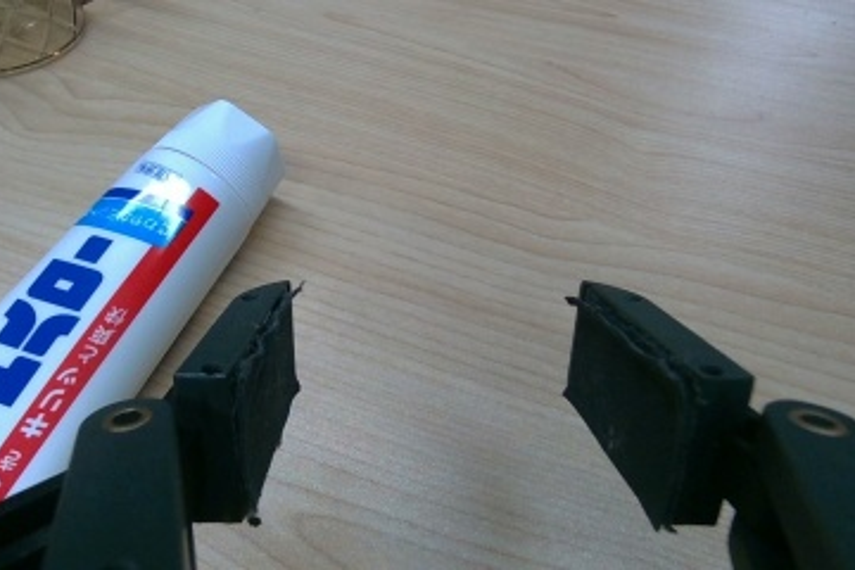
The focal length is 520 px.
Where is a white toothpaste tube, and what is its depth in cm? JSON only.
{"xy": [62, 350], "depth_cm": 12.7}
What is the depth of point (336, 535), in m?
0.13
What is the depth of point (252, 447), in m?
0.07
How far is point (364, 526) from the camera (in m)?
0.13
